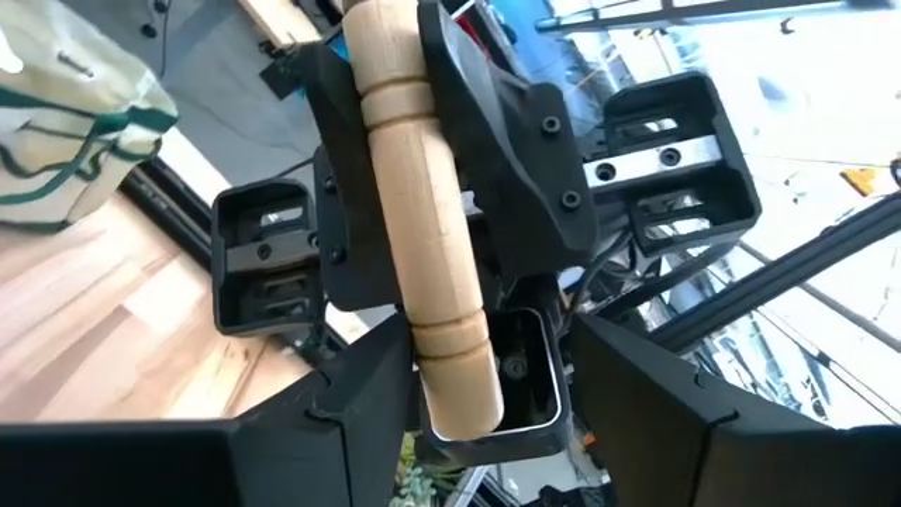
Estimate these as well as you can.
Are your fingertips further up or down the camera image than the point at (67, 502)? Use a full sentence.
In the camera image, the fingertips appear further up.
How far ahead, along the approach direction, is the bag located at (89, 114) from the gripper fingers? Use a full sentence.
The forward offset of the bag located at (89, 114) from the gripper's fingertips along the gripper's axis is 9.5 in.
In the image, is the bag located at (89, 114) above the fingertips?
Yes.
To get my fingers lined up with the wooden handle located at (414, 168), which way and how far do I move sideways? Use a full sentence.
The arm's lateral step to align the jaws with the wooden handle located at (414, 168) is 0.7 in left.
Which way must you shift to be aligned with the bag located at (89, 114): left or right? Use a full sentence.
The side of the gripper that the bag located at (89, 114) is on is the left.
